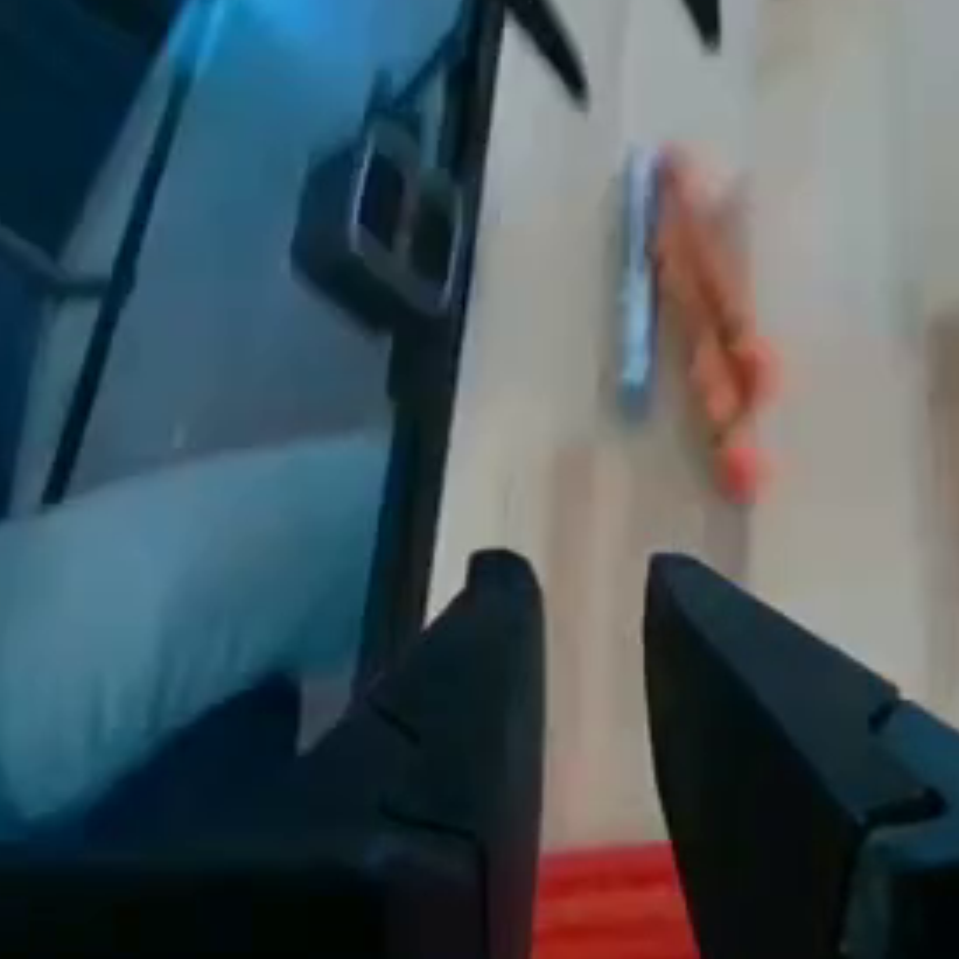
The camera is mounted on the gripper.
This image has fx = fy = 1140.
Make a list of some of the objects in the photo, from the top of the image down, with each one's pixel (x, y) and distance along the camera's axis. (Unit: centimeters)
orange plastic toy: [698, 274], 30.7 cm
gray marker: [638, 288], 31.5 cm

